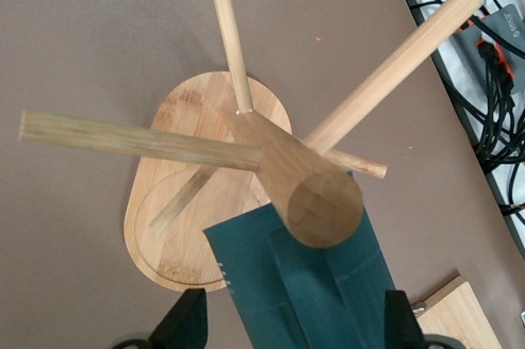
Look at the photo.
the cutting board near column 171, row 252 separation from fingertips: 266 mm.
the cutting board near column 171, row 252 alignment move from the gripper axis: 133 mm to the left, then 41 mm down.
